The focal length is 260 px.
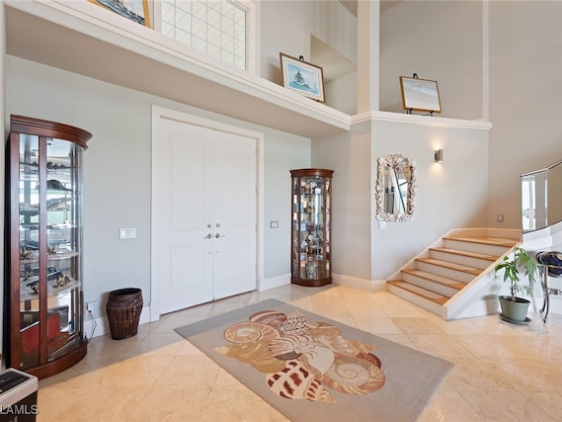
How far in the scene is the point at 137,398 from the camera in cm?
195

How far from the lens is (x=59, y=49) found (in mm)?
2383

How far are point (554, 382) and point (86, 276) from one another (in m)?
4.43

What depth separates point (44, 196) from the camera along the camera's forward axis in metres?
2.25

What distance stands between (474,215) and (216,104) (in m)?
5.09

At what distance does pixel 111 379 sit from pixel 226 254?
2152 millimetres

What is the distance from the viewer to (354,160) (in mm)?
4647

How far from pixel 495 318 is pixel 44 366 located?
4869mm

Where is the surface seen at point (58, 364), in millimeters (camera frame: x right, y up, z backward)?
(-1879, -1297, -2244)

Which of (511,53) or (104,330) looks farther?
(511,53)

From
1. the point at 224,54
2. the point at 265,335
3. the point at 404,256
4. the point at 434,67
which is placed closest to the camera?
the point at 265,335

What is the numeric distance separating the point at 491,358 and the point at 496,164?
159 inches

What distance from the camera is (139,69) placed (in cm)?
269

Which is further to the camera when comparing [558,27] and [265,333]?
[558,27]

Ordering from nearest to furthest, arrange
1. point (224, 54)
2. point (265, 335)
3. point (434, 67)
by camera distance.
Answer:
point (265, 335) → point (224, 54) → point (434, 67)

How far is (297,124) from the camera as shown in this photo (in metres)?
4.30

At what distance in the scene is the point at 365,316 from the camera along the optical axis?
3419mm

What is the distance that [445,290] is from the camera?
146 inches

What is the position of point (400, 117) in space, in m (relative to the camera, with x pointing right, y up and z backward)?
(2.10, 1.64, -4.50)

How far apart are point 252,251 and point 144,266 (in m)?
1.70

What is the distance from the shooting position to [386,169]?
4.46m

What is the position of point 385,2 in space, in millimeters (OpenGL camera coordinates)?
(2485, 4930, -6089)

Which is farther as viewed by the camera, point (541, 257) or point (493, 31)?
point (493, 31)
